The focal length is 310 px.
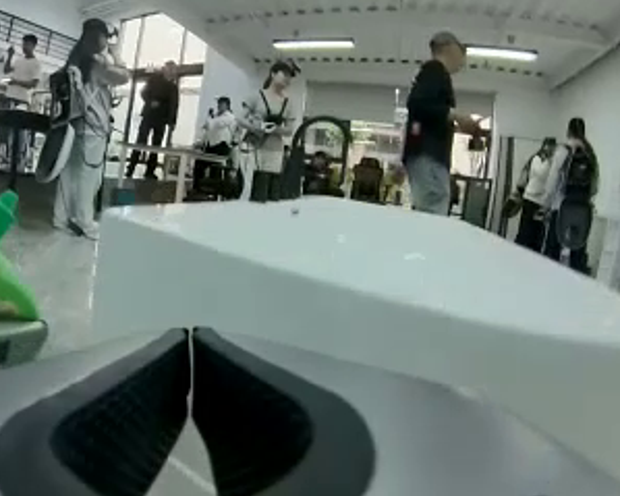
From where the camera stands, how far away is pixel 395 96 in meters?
5.477

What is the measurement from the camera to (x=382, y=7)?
3.593m

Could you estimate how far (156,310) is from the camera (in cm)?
37.9

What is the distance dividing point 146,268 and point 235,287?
0.418 feet

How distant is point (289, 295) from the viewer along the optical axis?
1.104 feet

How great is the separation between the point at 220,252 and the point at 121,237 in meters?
0.153

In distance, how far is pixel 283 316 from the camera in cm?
34.2

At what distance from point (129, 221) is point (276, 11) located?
477.8 centimetres

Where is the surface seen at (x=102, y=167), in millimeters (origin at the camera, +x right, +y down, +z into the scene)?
(-1539, -580, 1955)

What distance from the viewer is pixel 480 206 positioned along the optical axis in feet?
18.229

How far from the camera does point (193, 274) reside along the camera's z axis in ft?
1.167

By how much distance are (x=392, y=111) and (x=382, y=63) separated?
87.1 cm

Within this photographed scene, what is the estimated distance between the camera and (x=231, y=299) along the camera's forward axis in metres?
0.352

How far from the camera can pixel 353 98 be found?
18.361 ft

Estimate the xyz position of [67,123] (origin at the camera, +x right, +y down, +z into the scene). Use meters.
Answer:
(-1.666, -0.847, 1.627)

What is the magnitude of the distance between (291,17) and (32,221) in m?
4.408

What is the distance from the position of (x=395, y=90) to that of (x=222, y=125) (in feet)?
10.780

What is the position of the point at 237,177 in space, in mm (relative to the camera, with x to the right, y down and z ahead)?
(-819, -815, 3559)
